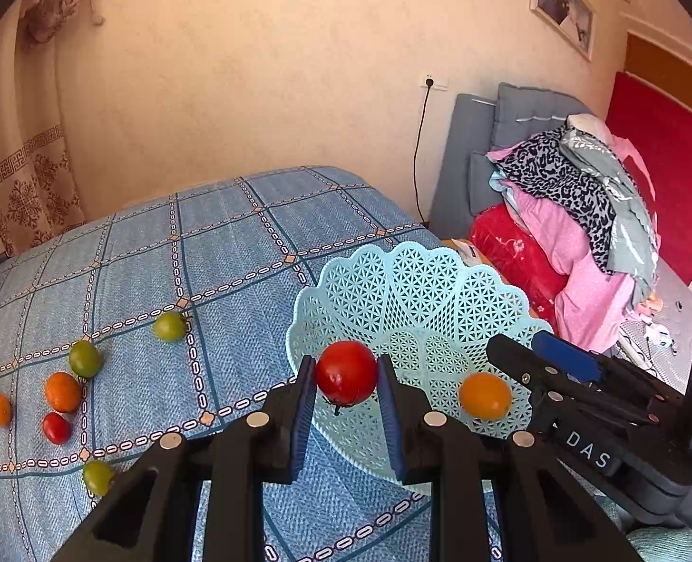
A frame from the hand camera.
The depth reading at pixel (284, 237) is 34.7 cm.
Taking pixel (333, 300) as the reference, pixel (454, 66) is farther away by 84.5 cm.
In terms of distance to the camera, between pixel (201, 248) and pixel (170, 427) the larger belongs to pixel (201, 248).
